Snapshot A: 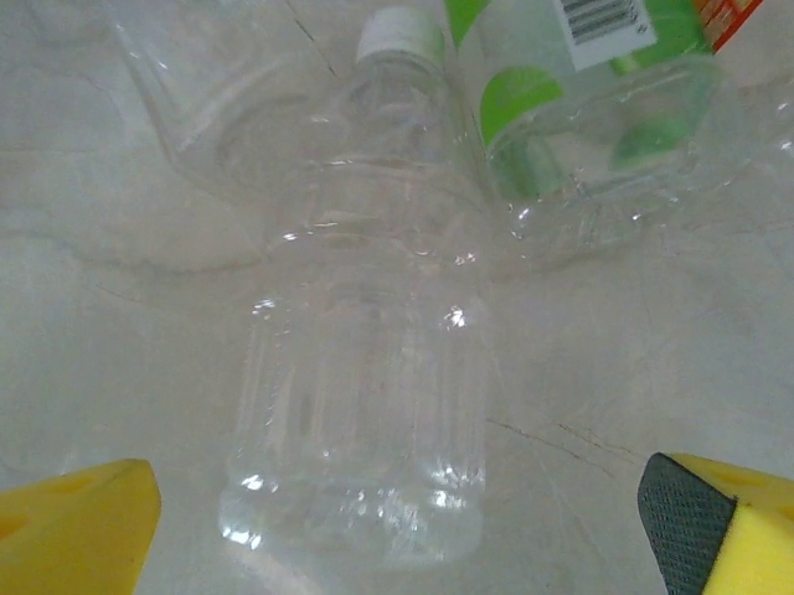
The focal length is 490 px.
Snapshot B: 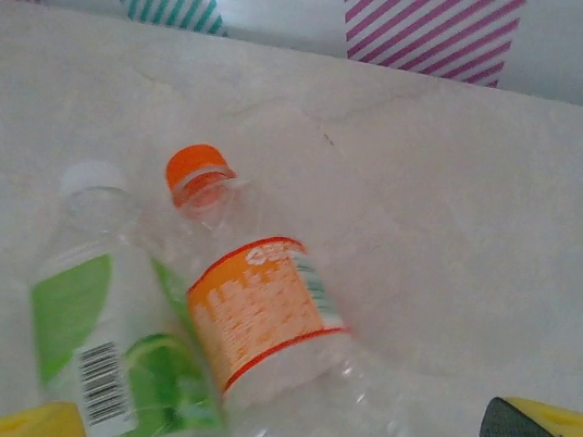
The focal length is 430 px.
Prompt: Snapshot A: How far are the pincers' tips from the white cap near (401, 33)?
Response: About 13.3 cm.

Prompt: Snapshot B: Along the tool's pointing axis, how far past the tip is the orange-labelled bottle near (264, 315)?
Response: 5.1 cm ahead.

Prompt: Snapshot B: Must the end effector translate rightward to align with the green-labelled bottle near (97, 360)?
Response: nope

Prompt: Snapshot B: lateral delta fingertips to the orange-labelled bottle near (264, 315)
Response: Roughly 0.5 cm to the left.

